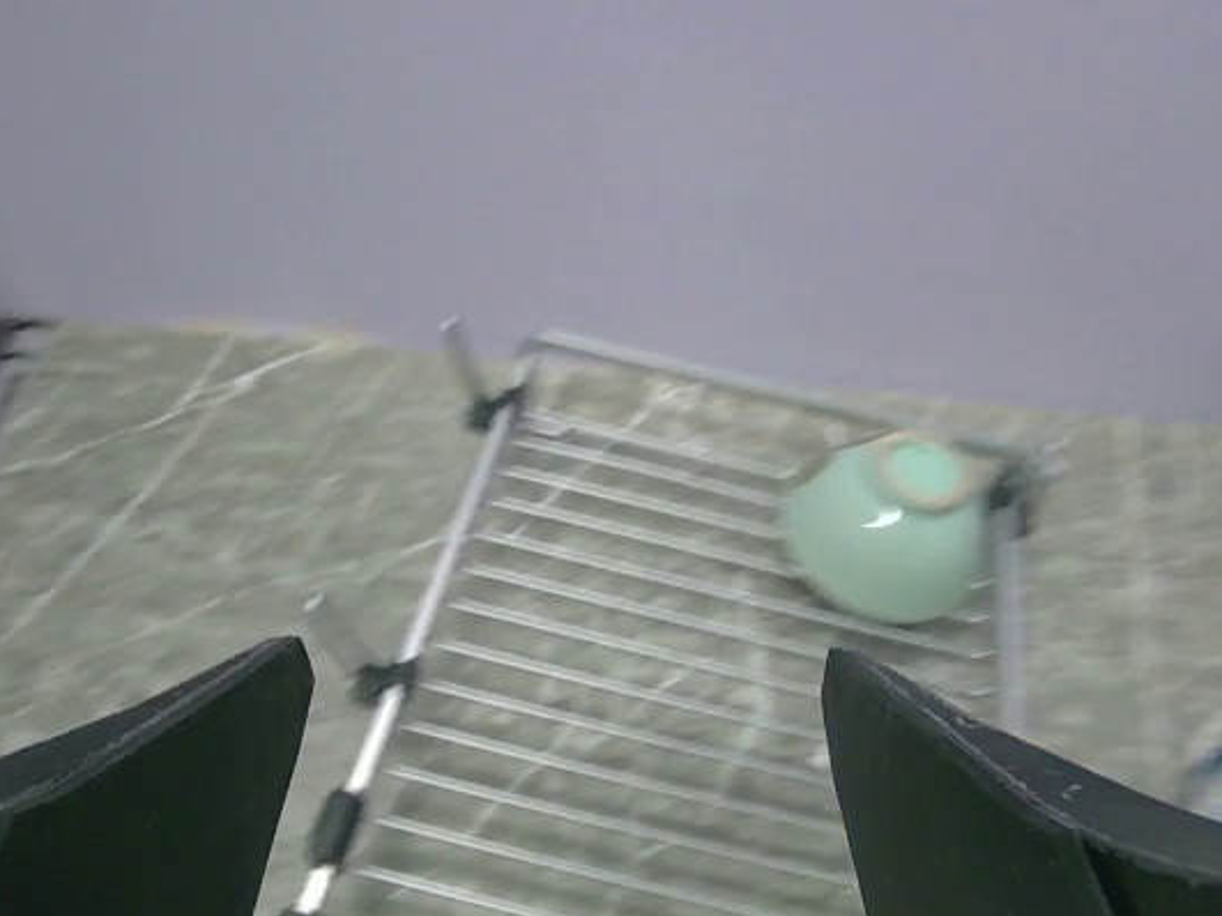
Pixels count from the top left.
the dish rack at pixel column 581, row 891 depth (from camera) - 0.443 m
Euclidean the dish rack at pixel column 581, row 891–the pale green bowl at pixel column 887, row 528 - 0.242 m
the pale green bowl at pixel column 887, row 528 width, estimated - 0.106 m
